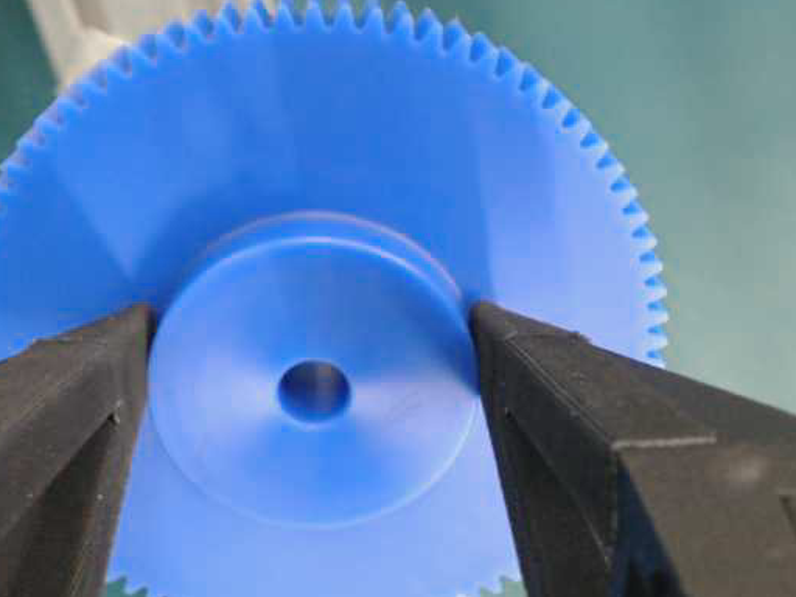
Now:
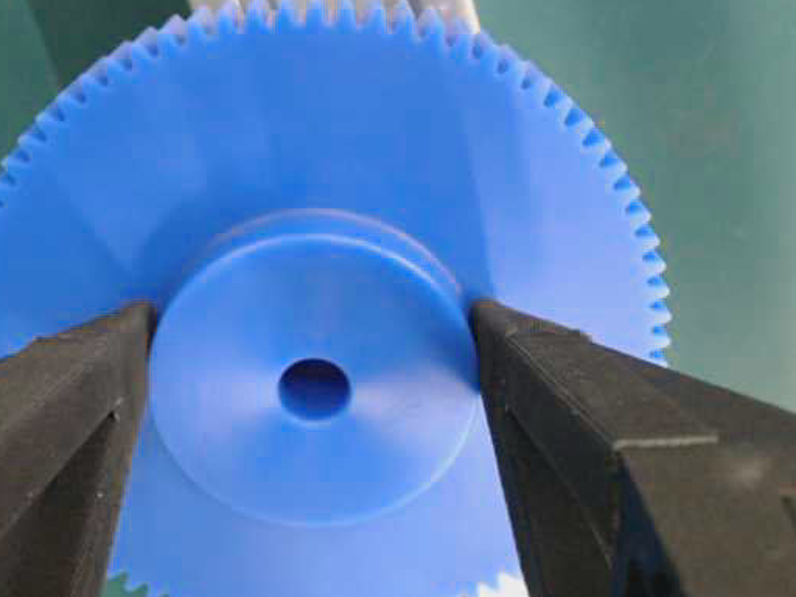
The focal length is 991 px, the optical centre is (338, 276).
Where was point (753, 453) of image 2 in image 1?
on the gripper
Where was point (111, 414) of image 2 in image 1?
on the gripper
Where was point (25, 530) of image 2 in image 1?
on the gripper
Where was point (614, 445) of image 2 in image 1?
on the gripper
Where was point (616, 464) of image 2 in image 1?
on the gripper
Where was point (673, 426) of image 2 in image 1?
on the gripper
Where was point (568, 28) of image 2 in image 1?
out of view
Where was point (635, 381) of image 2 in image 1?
on the gripper
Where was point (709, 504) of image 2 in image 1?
on the gripper
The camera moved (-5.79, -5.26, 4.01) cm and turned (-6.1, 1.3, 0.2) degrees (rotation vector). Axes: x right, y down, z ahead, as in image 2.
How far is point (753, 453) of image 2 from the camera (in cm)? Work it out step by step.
In image 1: it moves with the camera, so can't triangulate
Depth ≈ 9.5 cm
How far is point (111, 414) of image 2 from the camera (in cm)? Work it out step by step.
In image 1: it moves with the camera, so can't triangulate
Depth ≈ 14.0 cm
